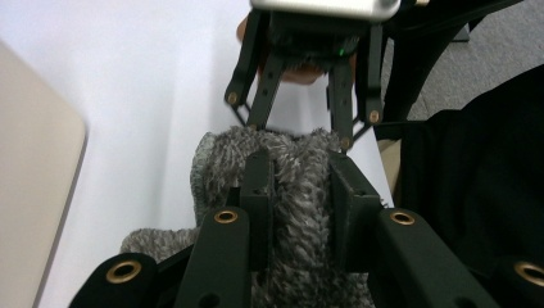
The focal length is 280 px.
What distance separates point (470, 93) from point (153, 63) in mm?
1203

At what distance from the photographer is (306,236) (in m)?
0.08

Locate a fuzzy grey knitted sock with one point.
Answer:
(291, 167)

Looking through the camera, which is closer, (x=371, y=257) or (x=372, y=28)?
(x=371, y=257)

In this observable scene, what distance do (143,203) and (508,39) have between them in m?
1.58

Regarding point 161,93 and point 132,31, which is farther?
point 132,31

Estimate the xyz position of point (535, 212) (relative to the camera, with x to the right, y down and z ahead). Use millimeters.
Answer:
(256, 56, 269)

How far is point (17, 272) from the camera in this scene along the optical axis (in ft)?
0.68

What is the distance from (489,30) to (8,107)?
1.63 meters

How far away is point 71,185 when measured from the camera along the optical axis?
266 mm

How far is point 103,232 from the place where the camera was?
25.1 cm

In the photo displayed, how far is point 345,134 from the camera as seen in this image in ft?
0.53

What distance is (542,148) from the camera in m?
0.28

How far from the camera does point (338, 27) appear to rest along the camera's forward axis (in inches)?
5.67

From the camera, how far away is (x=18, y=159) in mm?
206

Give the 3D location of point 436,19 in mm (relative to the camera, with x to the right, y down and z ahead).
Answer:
(189, -154, 316)

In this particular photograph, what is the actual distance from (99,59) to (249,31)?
0.27 metres

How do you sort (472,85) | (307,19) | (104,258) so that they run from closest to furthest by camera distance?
(307,19), (104,258), (472,85)
